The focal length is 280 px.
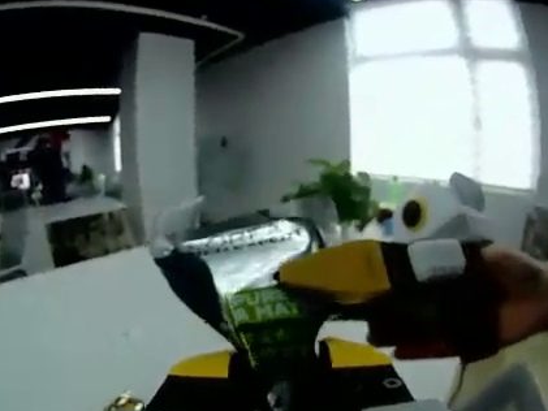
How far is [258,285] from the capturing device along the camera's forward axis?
11.4 cm

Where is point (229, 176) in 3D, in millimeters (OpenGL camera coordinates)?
(-582, 387, -3607)

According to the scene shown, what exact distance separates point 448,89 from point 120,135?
11.309 feet

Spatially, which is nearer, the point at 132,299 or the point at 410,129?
the point at 132,299

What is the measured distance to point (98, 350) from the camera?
44.5cm

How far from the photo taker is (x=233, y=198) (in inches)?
142.96

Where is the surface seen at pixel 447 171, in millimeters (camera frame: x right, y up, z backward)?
(1475, 308, -2023)

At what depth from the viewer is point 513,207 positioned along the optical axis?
1.59 meters

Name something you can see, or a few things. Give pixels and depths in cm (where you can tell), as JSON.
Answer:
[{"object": "white table", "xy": [48, 347]}, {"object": "sachet", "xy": [250, 295], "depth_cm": 11.0}, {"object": "small clip", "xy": [124, 403], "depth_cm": 32.0}]

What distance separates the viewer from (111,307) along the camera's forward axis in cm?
62.3

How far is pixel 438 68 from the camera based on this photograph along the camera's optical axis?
1.89m

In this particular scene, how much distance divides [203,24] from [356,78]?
1790 millimetres

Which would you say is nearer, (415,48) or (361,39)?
(415,48)

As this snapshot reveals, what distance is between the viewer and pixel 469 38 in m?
1.62

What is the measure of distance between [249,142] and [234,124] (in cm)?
35.4

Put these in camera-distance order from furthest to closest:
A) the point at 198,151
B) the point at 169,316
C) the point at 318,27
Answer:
the point at 198,151
the point at 318,27
the point at 169,316

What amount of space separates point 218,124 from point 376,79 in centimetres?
218.2

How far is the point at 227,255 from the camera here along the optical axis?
0.431 ft
